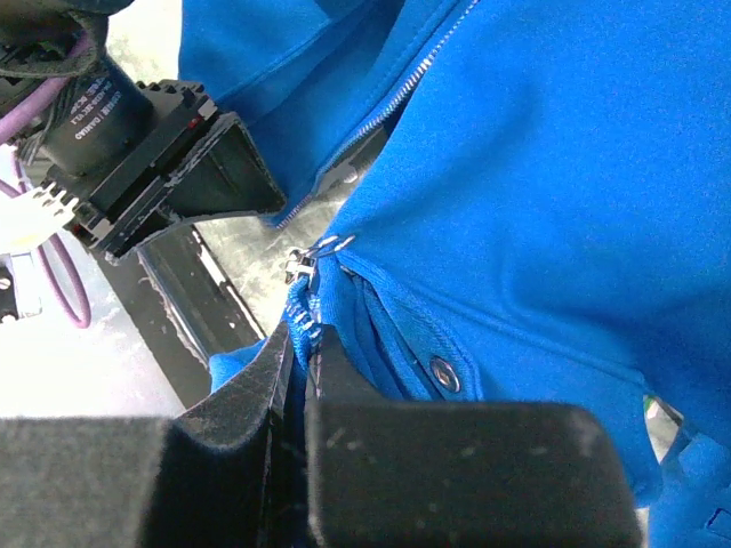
distance camera point [216, 257]
Reply in plain English.
Answer:
The camera sees point [216, 257] at a depth of 37.4 centimetres.
What's the spatial distance between point [121, 153] and point [480, 258]? Reply in plain English.
Answer:
Point [121, 153] and point [480, 258] sit about 17.1 centimetres from each other.
what is distance between point [109, 384] and point [57, 211]
Reply in plain English.
Answer:
distance from point [109, 384] to point [57, 211] is roughly 29.4 centimetres
Between point [109, 384] and point [95, 232], what's closest to the camera? Reply in plain English.
Answer:
In the depth comparison of point [109, 384] and point [95, 232], the closer one is point [95, 232].
Please report the distance between the lens and point [480, 258]. Reply in plain English.
Answer:
The distance from the camera to point [480, 258] is 21.2 centimetres.
At what distance from the camera does point [57, 211] appear? Reply in plain English.
Answer:
The estimated depth of point [57, 211] from the camera is 22.6 centimetres.
